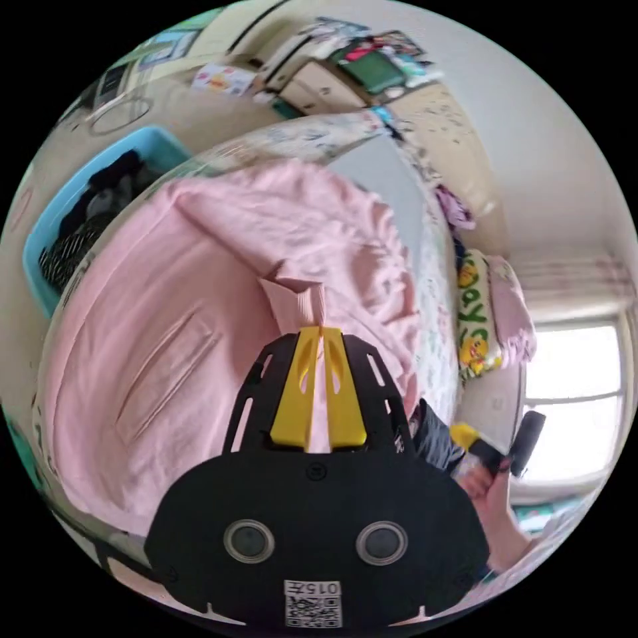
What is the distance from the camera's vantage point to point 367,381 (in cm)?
8.3

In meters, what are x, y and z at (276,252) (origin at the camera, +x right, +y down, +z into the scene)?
(-0.058, -0.097, 0.231)

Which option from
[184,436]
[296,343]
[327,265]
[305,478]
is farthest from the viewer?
[327,265]

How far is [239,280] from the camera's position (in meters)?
0.212

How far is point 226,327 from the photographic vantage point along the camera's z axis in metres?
0.199

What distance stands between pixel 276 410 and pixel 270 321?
174mm

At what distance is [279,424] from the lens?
6.5 centimetres

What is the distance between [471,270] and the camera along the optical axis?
1.154 m

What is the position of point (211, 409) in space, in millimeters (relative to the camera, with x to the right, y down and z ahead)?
(-126, 96, 181)

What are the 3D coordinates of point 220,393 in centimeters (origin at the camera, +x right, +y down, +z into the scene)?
(-11.6, 7.9, 19.0)

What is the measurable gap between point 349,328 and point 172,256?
0.277 meters

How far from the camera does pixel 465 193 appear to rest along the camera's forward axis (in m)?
1.133

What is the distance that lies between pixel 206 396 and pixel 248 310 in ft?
0.369

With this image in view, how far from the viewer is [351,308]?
308 millimetres

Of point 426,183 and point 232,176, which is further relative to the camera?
point 426,183

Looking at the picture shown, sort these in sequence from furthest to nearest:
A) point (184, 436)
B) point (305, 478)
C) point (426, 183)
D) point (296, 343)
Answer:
1. point (426, 183)
2. point (184, 436)
3. point (296, 343)
4. point (305, 478)

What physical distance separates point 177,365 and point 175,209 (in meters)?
0.190

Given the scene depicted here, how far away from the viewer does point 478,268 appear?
111.4 cm

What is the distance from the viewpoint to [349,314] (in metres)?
0.307

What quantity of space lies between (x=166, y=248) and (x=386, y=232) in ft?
1.518

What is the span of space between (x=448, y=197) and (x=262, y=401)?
192.1 cm

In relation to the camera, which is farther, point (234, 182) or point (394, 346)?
point (394, 346)

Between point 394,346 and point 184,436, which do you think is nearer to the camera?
point 184,436
